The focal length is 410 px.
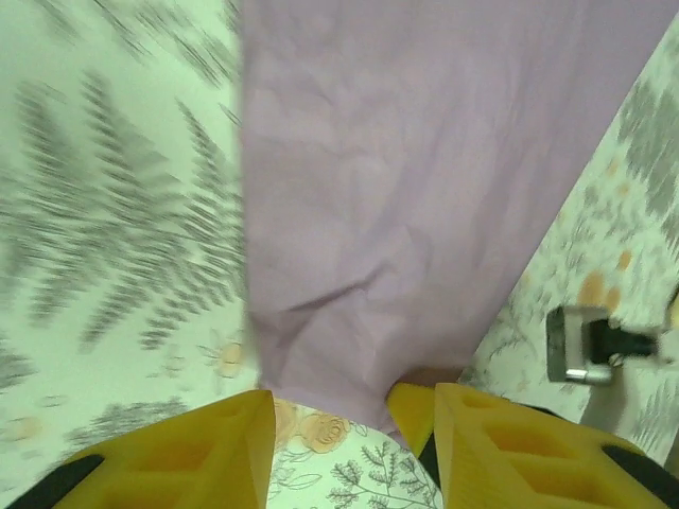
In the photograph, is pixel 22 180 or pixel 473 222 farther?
pixel 473 222

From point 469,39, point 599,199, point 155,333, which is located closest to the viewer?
point 155,333

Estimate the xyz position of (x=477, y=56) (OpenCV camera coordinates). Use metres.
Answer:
(0.076, -0.112, 0.231)

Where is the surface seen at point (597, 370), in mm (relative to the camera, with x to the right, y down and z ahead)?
(127, 58, 205)

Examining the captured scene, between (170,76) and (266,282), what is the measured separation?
3.67 inches

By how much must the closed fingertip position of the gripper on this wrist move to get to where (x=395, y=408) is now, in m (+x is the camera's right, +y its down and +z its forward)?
(0.027, 0.049, 0.131)

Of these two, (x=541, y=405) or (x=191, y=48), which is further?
(x=541, y=405)

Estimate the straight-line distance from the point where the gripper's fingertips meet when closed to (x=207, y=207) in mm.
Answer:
111

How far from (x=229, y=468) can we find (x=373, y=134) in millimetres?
173

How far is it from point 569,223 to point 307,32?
240 millimetres

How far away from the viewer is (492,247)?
270mm

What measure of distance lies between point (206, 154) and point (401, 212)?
0.11 m

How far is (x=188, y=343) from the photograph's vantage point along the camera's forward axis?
17.9 cm

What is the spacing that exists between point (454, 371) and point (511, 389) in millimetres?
73

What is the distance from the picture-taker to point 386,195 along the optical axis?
21.8 cm

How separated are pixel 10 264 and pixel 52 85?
6.3 centimetres

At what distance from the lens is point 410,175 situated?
0.22 meters

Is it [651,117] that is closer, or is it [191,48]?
[191,48]

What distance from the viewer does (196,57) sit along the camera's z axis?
15.8 centimetres

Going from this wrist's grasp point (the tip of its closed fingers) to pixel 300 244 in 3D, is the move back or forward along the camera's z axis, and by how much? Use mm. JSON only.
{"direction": "forward", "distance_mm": 104}

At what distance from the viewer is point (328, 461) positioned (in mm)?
235

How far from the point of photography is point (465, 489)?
68 mm

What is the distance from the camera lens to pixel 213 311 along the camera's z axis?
182mm

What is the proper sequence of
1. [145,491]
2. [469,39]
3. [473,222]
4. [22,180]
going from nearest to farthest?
[145,491], [22,180], [469,39], [473,222]

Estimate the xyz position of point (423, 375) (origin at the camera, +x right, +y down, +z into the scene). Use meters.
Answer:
(0.051, 0.076, 0.261)

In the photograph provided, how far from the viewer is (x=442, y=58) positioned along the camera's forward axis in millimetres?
219

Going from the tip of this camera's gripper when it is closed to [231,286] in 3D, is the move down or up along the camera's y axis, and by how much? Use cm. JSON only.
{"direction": "up", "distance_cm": 2.0}
